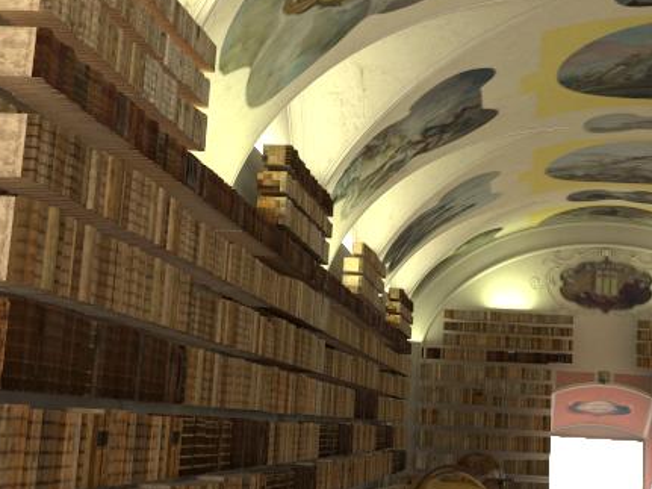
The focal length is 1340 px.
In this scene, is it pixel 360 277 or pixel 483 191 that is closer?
pixel 360 277

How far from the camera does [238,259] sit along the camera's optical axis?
1282cm

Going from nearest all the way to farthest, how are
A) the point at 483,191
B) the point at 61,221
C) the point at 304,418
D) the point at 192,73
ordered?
the point at 61,221, the point at 192,73, the point at 304,418, the point at 483,191

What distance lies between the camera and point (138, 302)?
951cm

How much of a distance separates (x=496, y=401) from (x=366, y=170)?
15.7 metres

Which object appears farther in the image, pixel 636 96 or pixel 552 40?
pixel 636 96

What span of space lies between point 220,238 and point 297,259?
14.2 ft

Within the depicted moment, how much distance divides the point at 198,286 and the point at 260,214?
0.97m

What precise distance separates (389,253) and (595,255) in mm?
9979

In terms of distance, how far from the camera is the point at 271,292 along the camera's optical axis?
47.5ft

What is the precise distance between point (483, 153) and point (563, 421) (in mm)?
14458

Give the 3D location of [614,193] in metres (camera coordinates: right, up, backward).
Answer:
(6.94, 1.24, -32.02)

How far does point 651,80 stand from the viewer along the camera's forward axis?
2165cm

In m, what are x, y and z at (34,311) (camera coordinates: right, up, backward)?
(-1.59, -0.36, -7.42)

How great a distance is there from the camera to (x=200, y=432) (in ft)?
37.5

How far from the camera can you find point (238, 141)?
1438 centimetres

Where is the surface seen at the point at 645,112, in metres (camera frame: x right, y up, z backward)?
(5.73, 2.36, -23.83)

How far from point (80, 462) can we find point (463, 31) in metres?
10.7

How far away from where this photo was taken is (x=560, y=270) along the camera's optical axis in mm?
36164

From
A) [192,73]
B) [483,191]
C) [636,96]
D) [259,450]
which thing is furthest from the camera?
[483,191]

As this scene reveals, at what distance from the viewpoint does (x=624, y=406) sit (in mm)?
36614

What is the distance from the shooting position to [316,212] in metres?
17.5

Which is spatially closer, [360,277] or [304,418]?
[304,418]
